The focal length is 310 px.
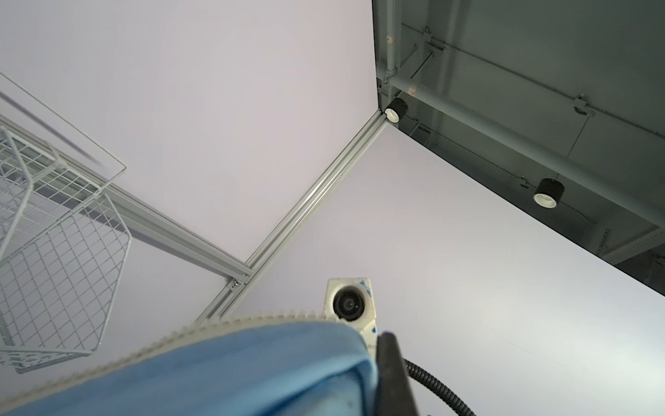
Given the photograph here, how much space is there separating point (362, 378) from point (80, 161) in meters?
0.410

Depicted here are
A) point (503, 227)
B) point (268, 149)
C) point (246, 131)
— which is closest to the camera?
point (246, 131)

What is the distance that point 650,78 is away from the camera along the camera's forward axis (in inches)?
71.37

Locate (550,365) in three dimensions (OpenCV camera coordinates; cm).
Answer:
(46.3, 30.9, 64.3)

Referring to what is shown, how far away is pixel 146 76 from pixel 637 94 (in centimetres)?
290.6

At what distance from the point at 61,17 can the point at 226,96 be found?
0.645 ft

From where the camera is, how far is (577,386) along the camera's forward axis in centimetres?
62.4

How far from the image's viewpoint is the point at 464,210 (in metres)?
0.768

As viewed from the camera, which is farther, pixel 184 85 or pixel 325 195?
pixel 325 195

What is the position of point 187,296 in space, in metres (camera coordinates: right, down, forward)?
(-0.291, 0.165, 0.675)

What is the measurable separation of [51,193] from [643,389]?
102.5 cm

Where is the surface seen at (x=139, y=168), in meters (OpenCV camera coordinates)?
(-0.249, -0.050, 0.424)

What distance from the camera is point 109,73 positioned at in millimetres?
333

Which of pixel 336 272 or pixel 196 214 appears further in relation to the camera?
pixel 336 272

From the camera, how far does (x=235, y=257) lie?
2.315 feet

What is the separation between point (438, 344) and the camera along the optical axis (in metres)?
0.685

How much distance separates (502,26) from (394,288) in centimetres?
248.8

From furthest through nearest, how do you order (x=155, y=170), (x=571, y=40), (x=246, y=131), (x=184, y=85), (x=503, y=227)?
1. (x=571, y=40)
2. (x=503, y=227)
3. (x=246, y=131)
4. (x=155, y=170)
5. (x=184, y=85)

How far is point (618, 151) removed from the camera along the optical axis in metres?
2.305

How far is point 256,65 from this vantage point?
0.469 m

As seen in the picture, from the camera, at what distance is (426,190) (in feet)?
2.626

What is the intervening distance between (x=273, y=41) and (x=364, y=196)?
0.445 meters

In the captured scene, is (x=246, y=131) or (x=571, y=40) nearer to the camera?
(x=246, y=131)
